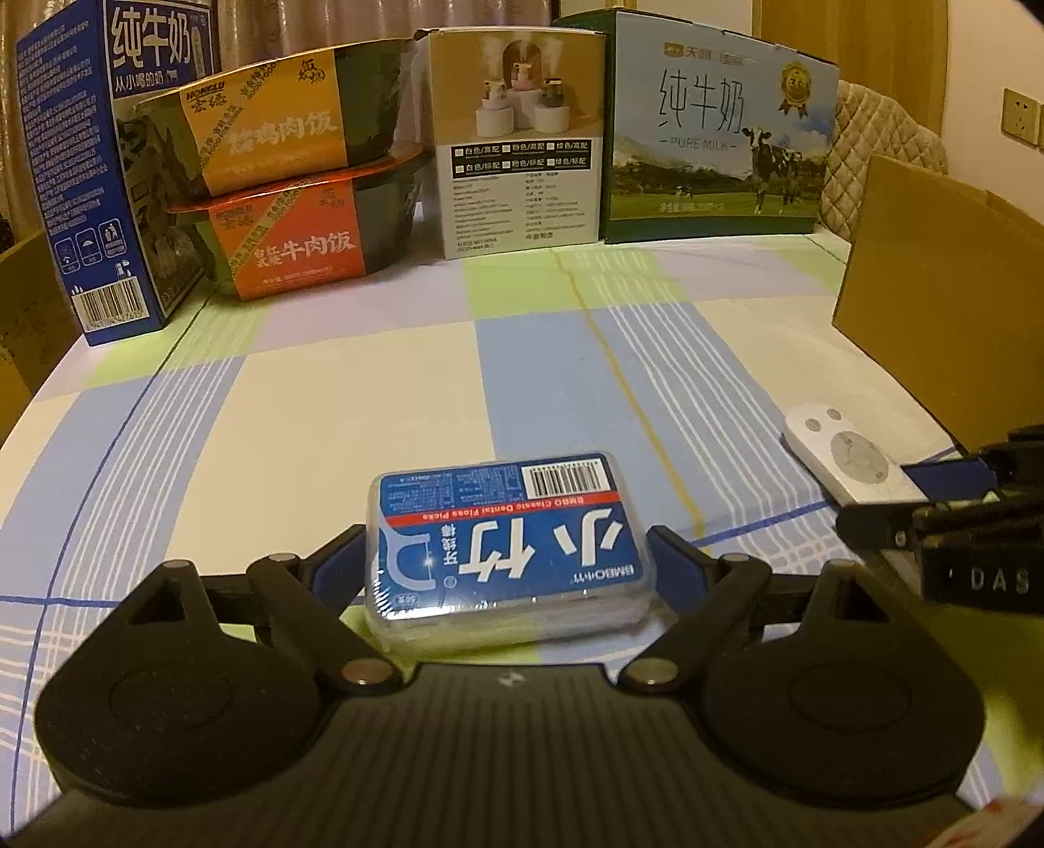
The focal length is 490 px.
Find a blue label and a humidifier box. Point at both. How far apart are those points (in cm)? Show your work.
Blue label: at (476, 537), depth ≈ 12.9 cm
Humidifier box: at (509, 104), depth ≈ 29.4 cm
Gap across the image ≈ 25.1 cm
Depth gap = 29.4 − 12.9 = 16.5 cm
Total distance = √(gap across the image² + depth gap²) = √(25.1² + 16.5²) = 30.0 cm
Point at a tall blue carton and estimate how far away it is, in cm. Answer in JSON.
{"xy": [128, 263], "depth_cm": 26.1}
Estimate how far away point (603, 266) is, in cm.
34.5
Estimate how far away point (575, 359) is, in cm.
25.6
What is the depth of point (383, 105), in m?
0.270
